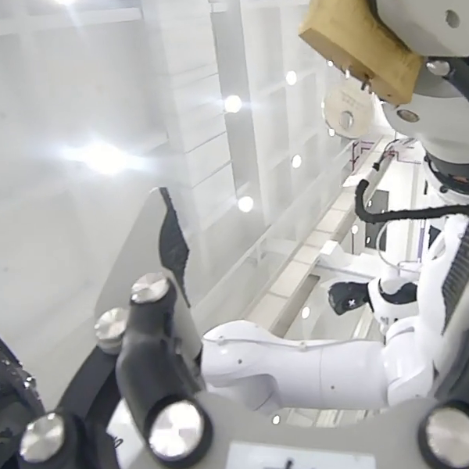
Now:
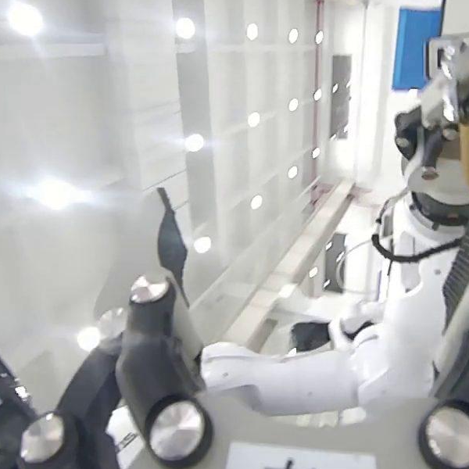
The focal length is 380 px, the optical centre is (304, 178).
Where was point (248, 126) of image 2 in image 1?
[286, 84]
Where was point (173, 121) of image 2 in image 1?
[210, 83]
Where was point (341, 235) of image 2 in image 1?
[383, 192]
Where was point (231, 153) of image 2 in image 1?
[270, 113]
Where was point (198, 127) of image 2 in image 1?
[236, 88]
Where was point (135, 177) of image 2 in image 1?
[177, 140]
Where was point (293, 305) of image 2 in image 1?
[335, 261]
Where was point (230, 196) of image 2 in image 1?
[271, 156]
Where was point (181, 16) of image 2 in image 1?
out of view
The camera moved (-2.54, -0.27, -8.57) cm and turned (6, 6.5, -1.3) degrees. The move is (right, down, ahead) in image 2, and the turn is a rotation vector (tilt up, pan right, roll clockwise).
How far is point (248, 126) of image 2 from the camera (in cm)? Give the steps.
Same point in image 1: (286, 84)
Lens distortion: small
Without the rotation = (286, 84) rotated by (-6, -6.5, 1.3) degrees = (245, 124)
Disparity in x = 245 - 248 = -3 px, too small to triangulate
Depth by eye ≈ 616.3 cm
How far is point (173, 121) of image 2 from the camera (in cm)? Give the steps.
Same point in image 1: (210, 83)
Lens distortion: small
Without the rotation = (210, 83) rotated by (-6, -6.5, 1.3) degrees = (167, 119)
Disparity in x = 167 - 173 = -6 px, too small to triangulate
Depth by eye ≈ 467.1 cm
